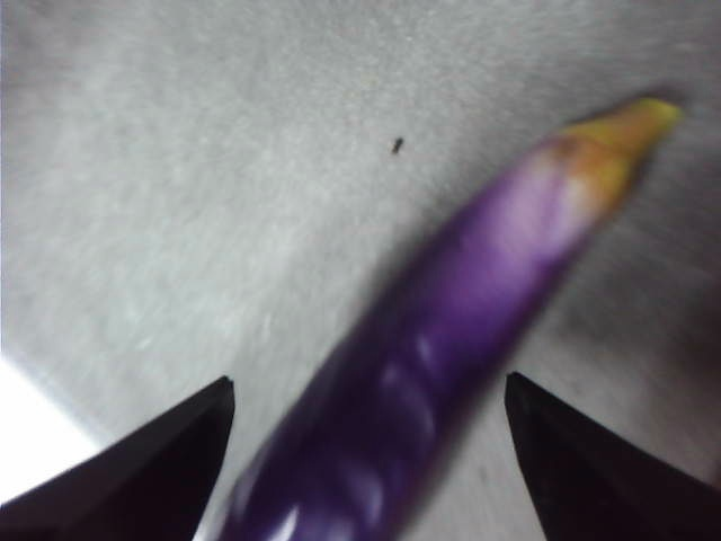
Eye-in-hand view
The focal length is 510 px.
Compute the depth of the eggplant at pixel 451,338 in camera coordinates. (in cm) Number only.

13.2

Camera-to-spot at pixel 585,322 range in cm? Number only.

14.1

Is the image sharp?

No, the image is rather blurry and grainy.

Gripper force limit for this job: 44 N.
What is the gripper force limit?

44 N.

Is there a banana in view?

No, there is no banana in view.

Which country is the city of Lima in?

Lima is in Peru.

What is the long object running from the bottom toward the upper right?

A purple eggplant.

